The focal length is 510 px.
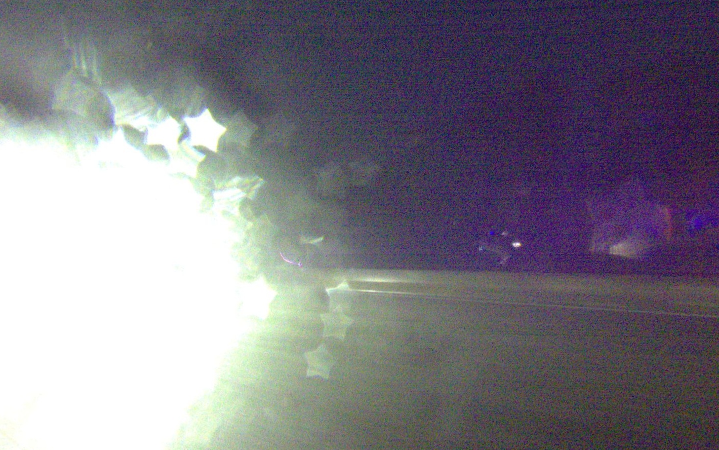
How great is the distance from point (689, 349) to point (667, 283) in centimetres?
543

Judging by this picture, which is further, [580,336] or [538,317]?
[538,317]

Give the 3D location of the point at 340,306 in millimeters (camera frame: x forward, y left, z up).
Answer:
(13478, 525, -2137)

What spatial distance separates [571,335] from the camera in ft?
28.1

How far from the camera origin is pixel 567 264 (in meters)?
13.4

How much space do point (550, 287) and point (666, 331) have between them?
4.93 metres

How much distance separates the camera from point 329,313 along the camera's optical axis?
11.8m

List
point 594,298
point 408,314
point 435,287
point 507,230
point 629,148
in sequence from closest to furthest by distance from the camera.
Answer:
point 408,314 < point 594,298 < point 435,287 < point 629,148 < point 507,230

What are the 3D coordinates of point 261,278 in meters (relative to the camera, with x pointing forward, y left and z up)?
(21.72, 4.26, -2.26)

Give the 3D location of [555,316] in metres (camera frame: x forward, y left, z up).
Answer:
(10.45, -4.08, -1.86)

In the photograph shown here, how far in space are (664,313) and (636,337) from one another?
12.4 feet

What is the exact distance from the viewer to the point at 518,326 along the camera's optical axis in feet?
30.8

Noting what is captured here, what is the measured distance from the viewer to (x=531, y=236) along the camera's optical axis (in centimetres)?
6198

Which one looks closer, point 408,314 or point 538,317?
point 538,317

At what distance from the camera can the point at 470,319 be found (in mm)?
10511

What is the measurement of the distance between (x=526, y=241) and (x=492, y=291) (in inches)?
1813

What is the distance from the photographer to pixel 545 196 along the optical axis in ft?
179

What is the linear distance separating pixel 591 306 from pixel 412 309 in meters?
4.42

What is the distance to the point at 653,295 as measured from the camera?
1198cm

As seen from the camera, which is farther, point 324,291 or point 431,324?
point 324,291

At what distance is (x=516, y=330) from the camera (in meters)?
9.22

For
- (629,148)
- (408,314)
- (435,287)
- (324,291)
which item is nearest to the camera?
(408,314)

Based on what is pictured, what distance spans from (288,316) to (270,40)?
10.5 m
